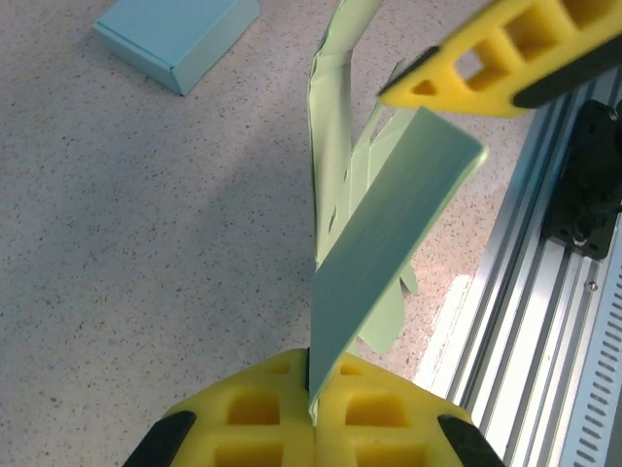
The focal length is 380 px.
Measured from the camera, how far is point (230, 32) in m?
0.434

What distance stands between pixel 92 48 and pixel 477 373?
1.779 ft

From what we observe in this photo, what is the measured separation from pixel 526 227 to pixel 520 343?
0.126 m

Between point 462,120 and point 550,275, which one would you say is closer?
point 550,275

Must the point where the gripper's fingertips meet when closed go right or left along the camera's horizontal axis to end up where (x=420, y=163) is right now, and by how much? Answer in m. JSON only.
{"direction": "right", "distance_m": 0.020}

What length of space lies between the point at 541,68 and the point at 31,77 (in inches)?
19.86

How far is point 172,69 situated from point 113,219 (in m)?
0.163

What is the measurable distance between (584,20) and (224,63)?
1.387ft

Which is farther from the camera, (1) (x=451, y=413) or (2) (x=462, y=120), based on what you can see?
(2) (x=462, y=120)

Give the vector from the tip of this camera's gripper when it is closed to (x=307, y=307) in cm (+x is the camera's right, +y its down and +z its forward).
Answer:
(-0.5, 3.8, 27.3)

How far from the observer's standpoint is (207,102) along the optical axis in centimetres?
42.3

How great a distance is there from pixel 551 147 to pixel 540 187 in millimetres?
58

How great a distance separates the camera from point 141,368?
1.105ft

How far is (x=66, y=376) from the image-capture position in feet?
1.081

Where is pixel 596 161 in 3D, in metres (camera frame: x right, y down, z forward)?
(0.301, -0.076, 0.395)

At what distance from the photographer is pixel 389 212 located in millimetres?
76

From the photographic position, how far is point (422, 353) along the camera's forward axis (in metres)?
0.363

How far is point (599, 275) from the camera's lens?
400 millimetres

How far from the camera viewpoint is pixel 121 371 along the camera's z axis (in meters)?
0.335

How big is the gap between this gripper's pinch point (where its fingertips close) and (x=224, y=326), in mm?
279

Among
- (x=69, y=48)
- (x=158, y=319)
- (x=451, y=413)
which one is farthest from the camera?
(x=69, y=48)

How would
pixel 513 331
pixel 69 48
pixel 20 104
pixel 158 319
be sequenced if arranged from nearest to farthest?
pixel 158 319, pixel 513 331, pixel 20 104, pixel 69 48

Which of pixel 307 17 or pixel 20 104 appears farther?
pixel 307 17

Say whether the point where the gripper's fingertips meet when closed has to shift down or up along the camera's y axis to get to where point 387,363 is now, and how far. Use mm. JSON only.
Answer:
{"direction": "down", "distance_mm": 89}

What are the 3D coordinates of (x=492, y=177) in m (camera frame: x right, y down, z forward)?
(0.206, -0.063, 0.427)

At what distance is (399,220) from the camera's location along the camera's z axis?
2.71 inches

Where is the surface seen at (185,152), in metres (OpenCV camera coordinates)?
(-0.134, -0.086, 0.403)
